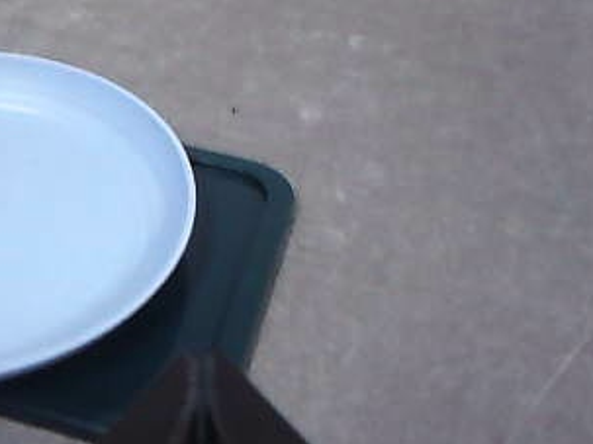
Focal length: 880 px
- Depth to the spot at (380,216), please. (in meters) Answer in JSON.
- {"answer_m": 0.425}
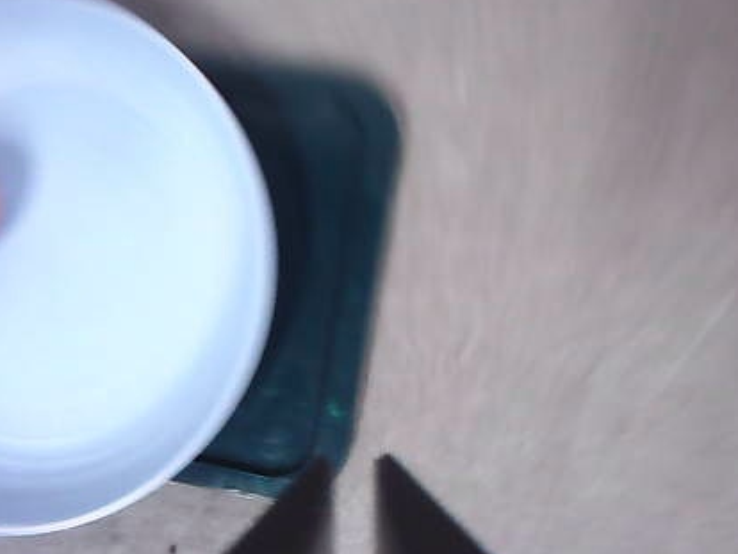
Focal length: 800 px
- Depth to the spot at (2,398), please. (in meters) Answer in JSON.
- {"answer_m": 0.311}
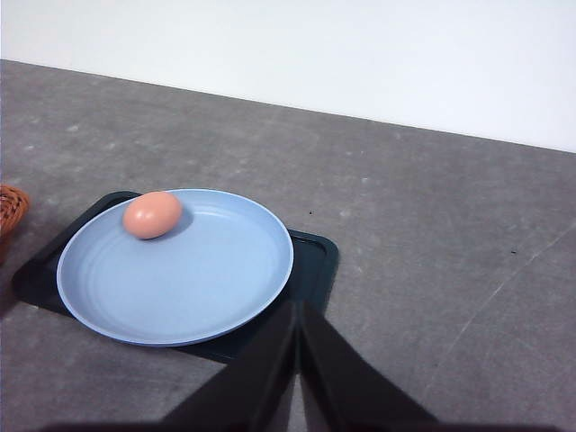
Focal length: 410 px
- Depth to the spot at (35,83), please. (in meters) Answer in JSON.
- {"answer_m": 0.713}
